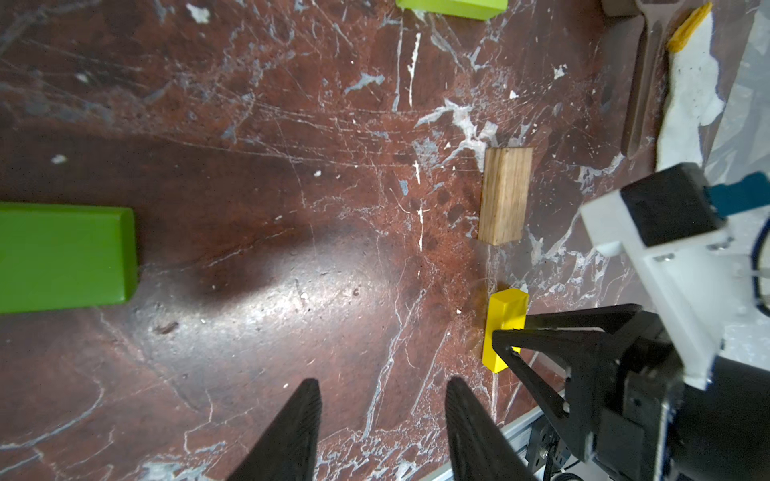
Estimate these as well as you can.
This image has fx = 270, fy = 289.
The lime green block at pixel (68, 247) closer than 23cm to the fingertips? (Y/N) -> Y
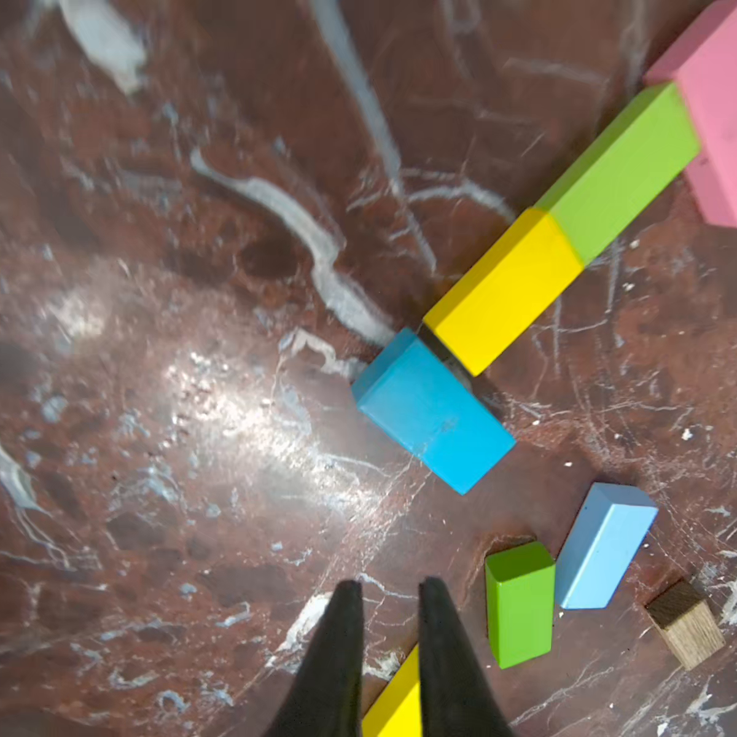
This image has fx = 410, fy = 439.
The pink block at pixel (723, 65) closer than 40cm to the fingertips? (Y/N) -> Y
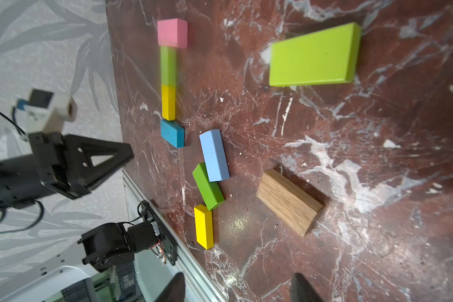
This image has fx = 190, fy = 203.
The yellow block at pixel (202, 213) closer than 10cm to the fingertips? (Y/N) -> N
